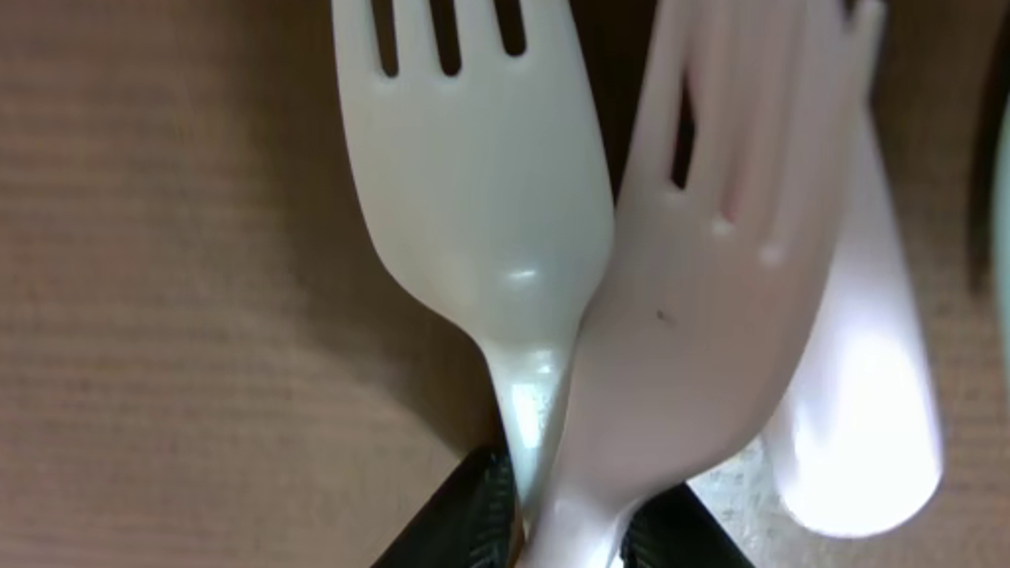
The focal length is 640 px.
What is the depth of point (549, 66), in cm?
6.5
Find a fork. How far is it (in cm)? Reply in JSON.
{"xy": [476, 150], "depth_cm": 6.7}
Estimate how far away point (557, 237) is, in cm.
7.0
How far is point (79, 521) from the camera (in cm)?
11.1
